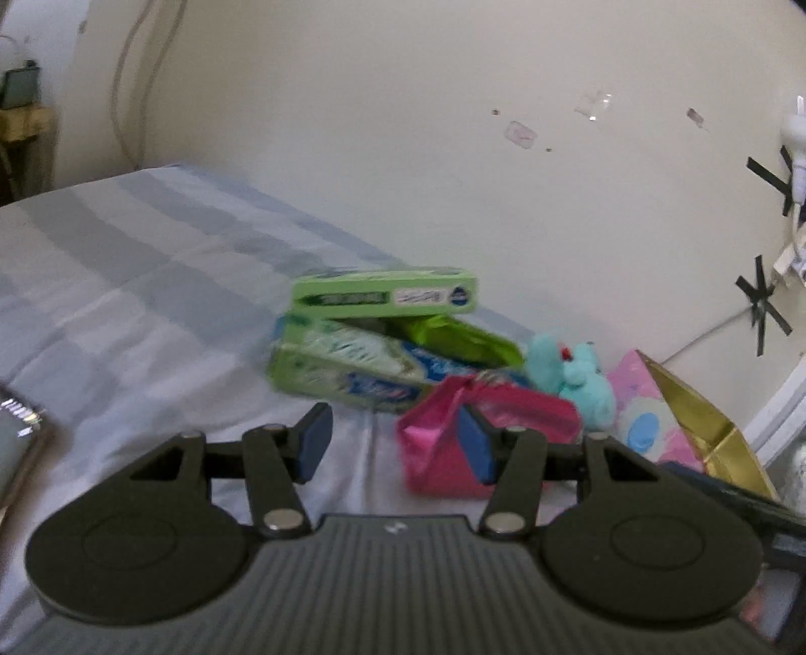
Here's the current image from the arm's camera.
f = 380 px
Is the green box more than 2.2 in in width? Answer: No.
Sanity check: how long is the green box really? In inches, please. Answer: Around 4.8 in.
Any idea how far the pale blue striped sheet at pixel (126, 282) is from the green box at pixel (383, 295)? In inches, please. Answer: Around 8.0 in.
